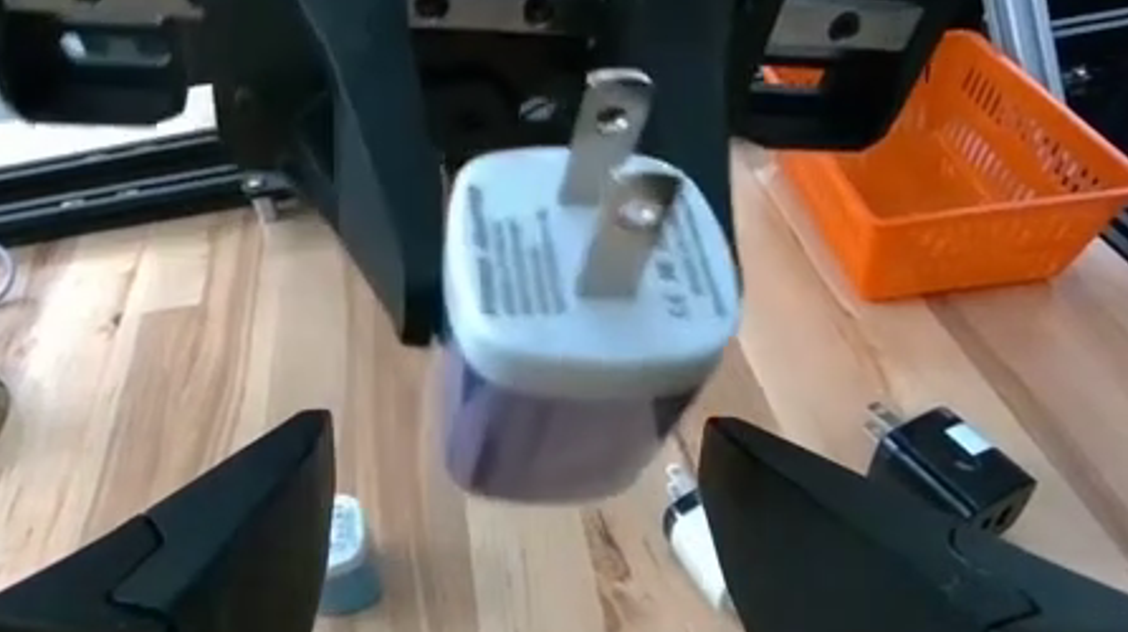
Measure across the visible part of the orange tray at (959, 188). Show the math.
Real span ≈ 12.1 cm
Opposite edges: (843, 266), (1067, 109)
Span in pixels = sqrt((1067 - 843)^2 + (266 - 109)^2) = 274 px
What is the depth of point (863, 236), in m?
0.351
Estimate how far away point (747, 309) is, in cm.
40.1
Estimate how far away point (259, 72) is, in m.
0.146
